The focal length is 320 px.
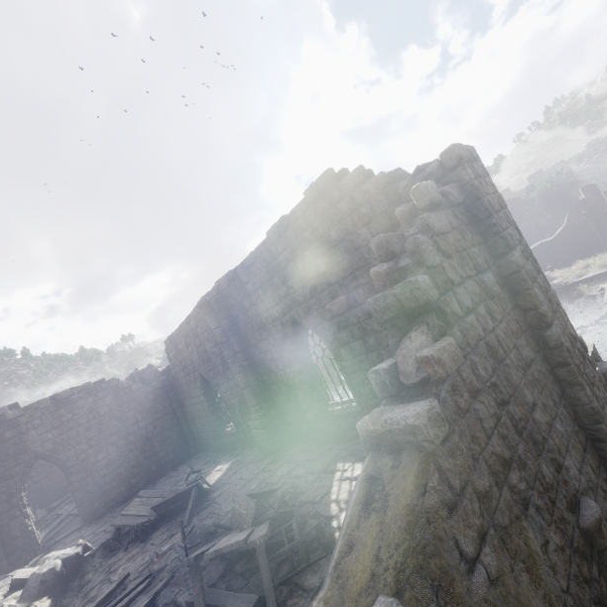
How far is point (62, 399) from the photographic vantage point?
55.7 ft

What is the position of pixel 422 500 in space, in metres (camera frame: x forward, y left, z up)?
(2.64, -0.99, -1.64)

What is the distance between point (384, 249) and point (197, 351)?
1310cm

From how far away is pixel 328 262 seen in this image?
8.63 m

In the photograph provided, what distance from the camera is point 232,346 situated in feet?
41.7

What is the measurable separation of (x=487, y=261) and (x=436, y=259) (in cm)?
181

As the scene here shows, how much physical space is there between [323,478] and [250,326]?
5887mm

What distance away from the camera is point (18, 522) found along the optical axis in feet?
47.4

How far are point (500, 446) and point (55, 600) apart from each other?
1200cm

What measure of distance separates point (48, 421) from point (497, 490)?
20223 millimetres

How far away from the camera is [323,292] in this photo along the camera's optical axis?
9.04 m

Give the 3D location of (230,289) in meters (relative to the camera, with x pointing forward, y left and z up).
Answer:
(12.24, 2.80, 0.55)

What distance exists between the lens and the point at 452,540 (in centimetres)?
263

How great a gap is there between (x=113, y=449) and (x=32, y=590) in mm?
8940

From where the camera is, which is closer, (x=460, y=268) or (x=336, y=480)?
(x=460, y=268)

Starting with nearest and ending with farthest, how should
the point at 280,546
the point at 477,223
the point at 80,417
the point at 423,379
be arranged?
the point at 423,379
the point at 477,223
the point at 280,546
the point at 80,417

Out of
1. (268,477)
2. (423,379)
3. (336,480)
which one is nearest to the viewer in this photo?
(423,379)

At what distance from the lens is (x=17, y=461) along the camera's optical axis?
49.7 ft

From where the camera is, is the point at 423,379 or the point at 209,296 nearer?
the point at 423,379

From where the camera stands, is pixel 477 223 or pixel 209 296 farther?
pixel 209 296

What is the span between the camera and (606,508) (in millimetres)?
4776

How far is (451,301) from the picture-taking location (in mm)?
4211

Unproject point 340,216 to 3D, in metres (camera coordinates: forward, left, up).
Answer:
(7.96, -0.94, 2.19)
